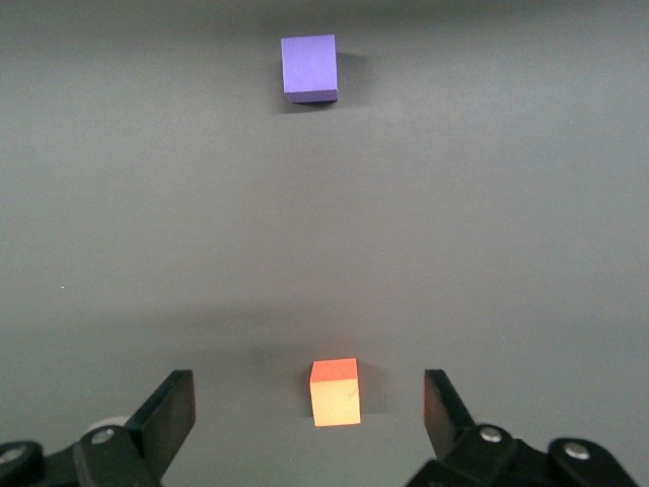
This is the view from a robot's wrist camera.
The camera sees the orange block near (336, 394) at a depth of 50.2 cm.
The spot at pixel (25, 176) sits 54.4 cm from the camera.
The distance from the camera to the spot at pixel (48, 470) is 10.2 cm.
